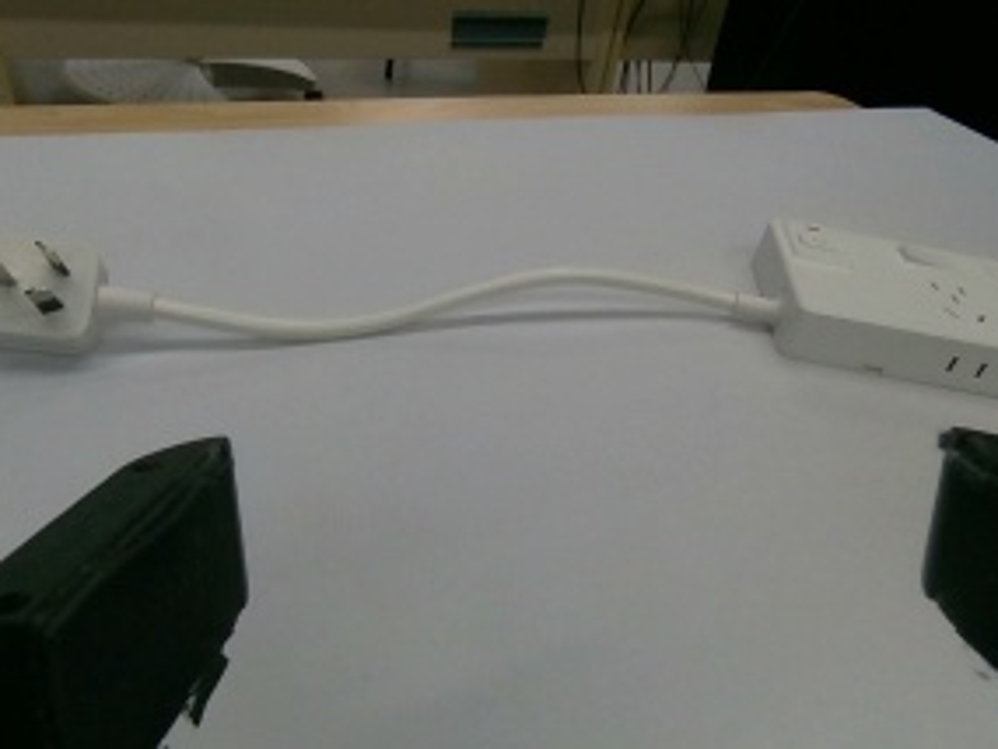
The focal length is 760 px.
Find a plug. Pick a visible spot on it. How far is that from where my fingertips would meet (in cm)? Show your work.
Where the fingertips would meet: at (569, 470), depth ≈ 11.4 cm
Plug: at (36, 278), depth ≈ 23.6 cm
Forward = object depth − fingertip depth = 23.6 − 11.4 = 12.2 cm
Right of the fingertips ≈ -15.6 cm
Down from the fingertips ≈ -5.2 cm
Total distance = √(forward² + right² + down²) = √(12.2² + (-15.6)² + (-5.2)²) = 20.5 cm
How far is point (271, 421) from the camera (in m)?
0.25
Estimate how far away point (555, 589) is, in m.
0.21
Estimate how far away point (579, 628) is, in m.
0.20
